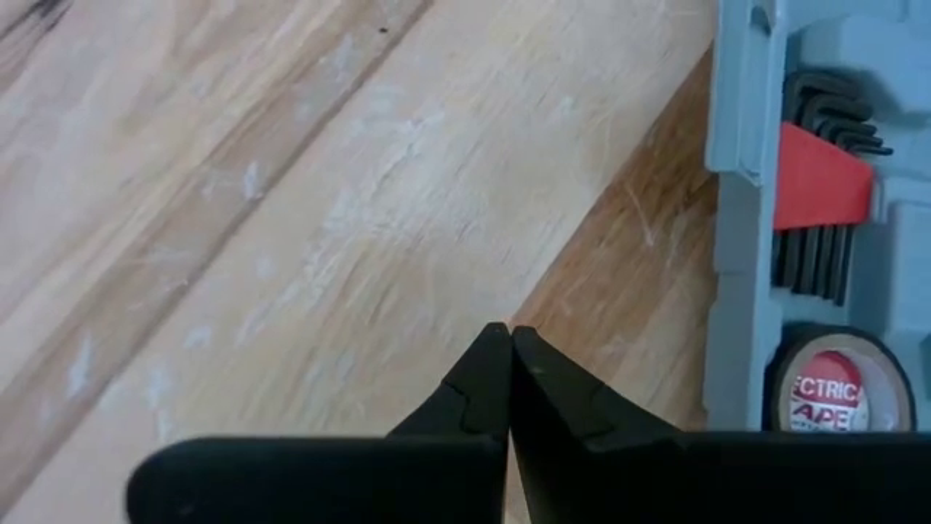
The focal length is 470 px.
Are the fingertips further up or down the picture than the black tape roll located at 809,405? up
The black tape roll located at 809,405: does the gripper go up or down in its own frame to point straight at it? down
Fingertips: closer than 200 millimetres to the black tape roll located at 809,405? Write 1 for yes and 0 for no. 1
